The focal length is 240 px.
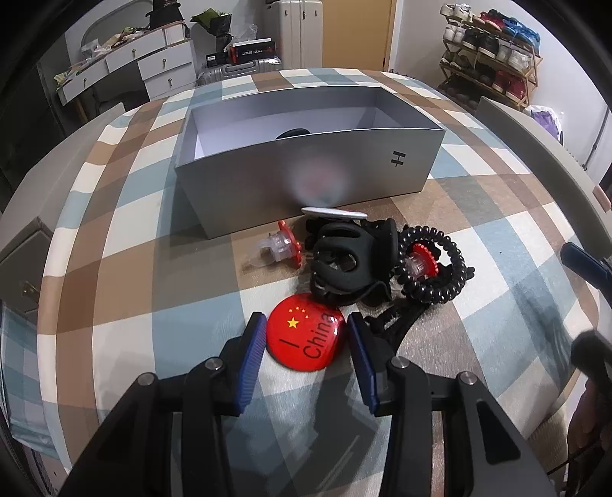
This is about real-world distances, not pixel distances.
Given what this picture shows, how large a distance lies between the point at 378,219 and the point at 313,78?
1.270ft

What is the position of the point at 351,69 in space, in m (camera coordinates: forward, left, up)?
(0.428, -0.109, 0.469)

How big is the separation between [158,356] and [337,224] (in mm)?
133

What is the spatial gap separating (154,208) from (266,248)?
0.121 m

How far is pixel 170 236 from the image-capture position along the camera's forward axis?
16.0cm

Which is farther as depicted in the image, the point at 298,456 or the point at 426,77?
the point at 426,77

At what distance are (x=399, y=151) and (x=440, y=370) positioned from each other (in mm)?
143

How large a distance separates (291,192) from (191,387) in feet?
0.402

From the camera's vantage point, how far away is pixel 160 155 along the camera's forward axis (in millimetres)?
225

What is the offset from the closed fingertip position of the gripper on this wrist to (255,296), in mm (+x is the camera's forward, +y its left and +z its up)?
(5, 30, 14)

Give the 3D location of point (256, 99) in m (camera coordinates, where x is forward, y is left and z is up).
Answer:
(0.164, 0.043, 0.138)

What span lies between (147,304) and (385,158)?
0.189 metres

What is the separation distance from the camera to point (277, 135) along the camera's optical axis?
0.200 meters

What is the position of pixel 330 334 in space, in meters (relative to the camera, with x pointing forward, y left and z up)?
(0.117, -0.012, -0.038)

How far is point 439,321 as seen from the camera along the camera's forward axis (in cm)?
12.6

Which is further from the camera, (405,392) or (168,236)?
(168,236)

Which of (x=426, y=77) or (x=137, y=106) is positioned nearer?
(x=137, y=106)

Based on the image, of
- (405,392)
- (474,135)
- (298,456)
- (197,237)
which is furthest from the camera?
(474,135)

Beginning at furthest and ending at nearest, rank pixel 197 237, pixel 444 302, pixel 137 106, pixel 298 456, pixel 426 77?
1. pixel 426 77
2. pixel 137 106
3. pixel 197 237
4. pixel 444 302
5. pixel 298 456

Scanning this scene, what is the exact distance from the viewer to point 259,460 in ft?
0.285

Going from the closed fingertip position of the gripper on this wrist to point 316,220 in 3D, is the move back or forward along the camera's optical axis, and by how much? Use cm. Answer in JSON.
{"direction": "forward", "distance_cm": 2.0}

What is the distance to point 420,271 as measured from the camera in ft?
0.420

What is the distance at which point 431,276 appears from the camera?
0.416 ft

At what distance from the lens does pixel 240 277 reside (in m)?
0.143

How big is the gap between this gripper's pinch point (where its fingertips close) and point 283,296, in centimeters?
2.0

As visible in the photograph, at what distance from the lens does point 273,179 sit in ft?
0.436

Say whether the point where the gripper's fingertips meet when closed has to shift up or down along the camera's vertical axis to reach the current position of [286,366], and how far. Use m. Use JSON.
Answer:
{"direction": "down", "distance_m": 0.019}
